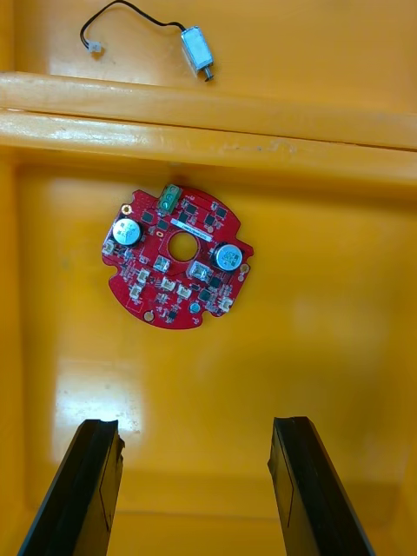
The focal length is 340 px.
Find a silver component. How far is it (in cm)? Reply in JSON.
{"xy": [123, 230], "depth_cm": 19.8}
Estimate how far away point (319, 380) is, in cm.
24.8
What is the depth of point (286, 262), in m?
0.23
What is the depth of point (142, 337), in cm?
23.6
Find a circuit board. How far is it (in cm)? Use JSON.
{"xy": [147, 276], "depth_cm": 21.3}
